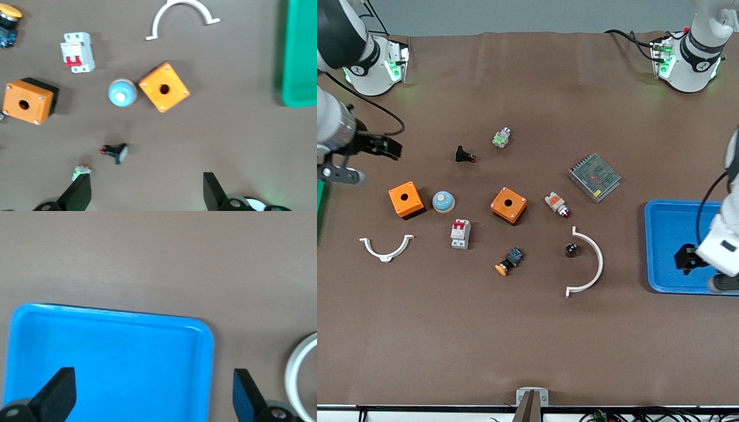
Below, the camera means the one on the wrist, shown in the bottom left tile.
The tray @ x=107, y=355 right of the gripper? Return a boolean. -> False
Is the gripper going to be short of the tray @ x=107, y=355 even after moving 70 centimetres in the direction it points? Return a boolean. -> False
